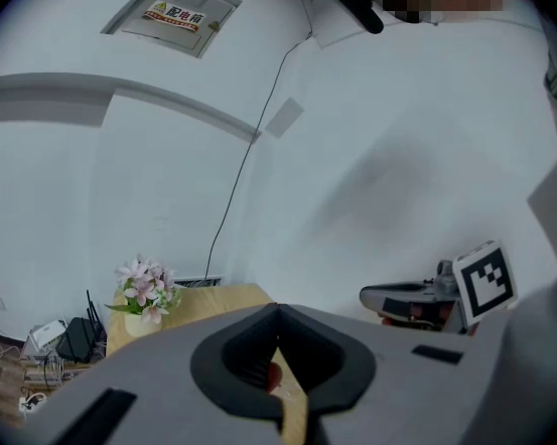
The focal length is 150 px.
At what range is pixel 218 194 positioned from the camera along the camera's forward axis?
0.678m

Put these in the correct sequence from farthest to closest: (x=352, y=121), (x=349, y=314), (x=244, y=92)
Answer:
(x=244, y=92) > (x=352, y=121) > (x=349, y=314)

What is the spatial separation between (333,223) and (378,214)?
5.70 inches

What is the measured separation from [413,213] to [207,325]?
47.8 centimetres

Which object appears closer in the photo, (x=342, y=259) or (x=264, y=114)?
(x=342, y=259)

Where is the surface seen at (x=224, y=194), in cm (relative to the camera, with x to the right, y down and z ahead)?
(-25.9, -13.4, 69.7)

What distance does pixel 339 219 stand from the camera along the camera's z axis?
1.580 ft

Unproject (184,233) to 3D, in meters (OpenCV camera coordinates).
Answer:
(-0.423, 0.045, 0.621)

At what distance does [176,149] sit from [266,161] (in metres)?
0.418

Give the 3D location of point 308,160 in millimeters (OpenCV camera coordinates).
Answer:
(124, -256, 599)

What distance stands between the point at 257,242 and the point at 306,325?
735 mm

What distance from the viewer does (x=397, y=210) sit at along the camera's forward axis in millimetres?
357

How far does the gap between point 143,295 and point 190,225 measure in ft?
1.355

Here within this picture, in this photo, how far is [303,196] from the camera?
0.601 metres

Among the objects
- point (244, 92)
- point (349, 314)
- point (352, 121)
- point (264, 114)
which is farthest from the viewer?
point (264, 114)

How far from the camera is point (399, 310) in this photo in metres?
0.132

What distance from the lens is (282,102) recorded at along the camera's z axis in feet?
1.979

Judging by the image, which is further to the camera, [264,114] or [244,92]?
[264,114]

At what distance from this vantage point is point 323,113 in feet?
1.844

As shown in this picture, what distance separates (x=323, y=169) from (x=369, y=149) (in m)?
0.174

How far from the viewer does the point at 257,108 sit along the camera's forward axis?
619 millimetres

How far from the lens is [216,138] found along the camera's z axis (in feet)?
1.967

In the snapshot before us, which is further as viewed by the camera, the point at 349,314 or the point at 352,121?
the point at 352,121
